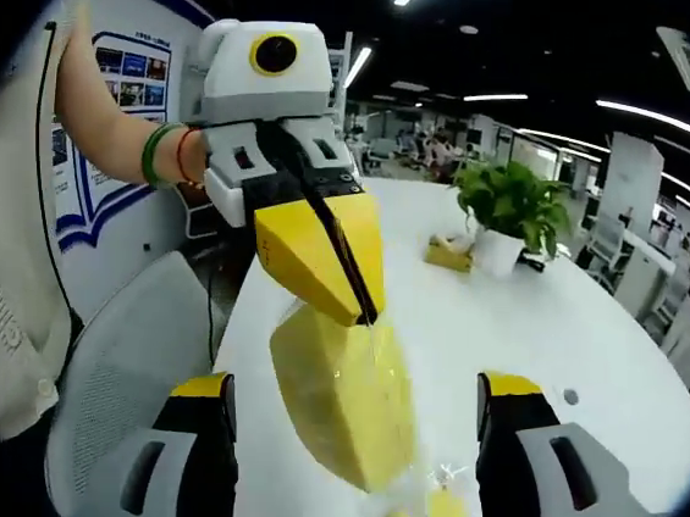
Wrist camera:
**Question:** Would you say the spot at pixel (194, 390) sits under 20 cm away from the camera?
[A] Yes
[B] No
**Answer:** A

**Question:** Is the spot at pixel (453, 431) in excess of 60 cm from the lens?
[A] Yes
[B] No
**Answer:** B

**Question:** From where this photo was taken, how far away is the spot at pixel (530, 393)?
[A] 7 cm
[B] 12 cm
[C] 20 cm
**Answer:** A

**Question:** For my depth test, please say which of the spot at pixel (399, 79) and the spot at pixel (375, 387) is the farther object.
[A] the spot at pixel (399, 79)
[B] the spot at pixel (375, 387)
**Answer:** A

